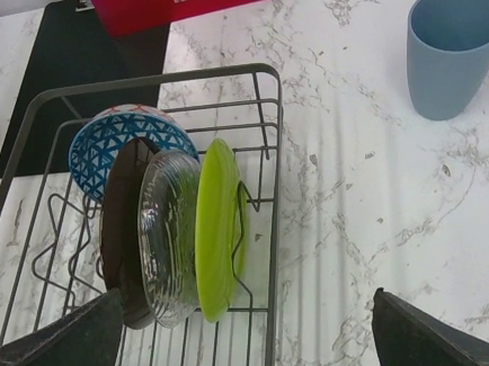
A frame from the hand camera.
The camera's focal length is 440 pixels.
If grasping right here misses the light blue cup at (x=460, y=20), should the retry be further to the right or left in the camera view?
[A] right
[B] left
[A] right
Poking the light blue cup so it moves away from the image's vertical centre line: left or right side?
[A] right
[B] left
[B] left
